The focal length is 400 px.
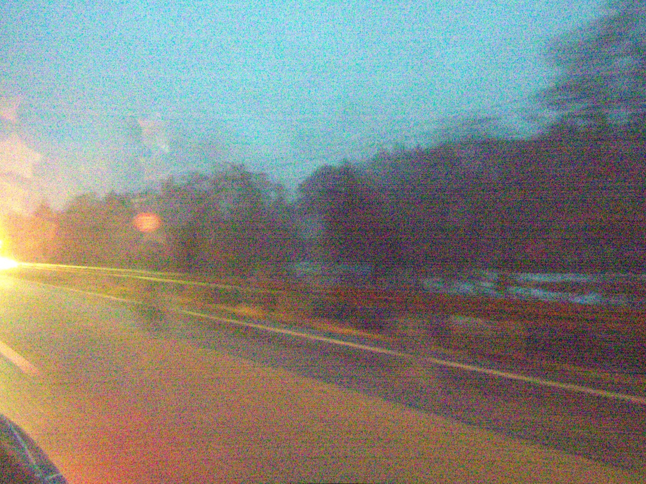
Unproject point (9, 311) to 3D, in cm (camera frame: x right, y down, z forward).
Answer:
(-747, 162, 997)

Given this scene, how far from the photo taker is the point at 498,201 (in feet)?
85.2

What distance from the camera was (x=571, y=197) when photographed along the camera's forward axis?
2125 centimetres

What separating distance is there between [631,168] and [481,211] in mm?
9053

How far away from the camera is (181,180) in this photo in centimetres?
5141

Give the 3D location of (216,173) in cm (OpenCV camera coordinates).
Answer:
(-1404, -883, 5373)

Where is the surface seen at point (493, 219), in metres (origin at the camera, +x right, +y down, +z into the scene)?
(12.62, -1.64, 29.15)

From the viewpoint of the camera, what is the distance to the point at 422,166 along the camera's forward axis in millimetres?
29092

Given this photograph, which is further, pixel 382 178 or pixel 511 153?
pixel 382 178

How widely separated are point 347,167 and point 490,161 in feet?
44.7

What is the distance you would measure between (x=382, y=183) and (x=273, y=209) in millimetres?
30467

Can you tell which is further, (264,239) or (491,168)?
(264,239)

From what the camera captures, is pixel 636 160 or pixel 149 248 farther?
pixel 149 248

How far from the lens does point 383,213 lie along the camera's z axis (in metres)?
32.2

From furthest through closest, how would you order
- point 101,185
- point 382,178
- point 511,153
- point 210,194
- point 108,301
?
point 210,194 > point 382,178 > point 511,153 > point 101,185 > point 108,301

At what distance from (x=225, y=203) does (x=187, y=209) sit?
670cm

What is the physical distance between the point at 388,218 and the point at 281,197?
1108 inches

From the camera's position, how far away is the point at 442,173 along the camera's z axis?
2661 centimetres

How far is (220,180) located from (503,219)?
3576 cm

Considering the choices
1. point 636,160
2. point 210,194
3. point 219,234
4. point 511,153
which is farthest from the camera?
point 219,234

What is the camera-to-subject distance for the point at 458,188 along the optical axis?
29.8m

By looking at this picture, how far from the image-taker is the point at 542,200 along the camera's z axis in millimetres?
24395

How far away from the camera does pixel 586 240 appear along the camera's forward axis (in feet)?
77.7
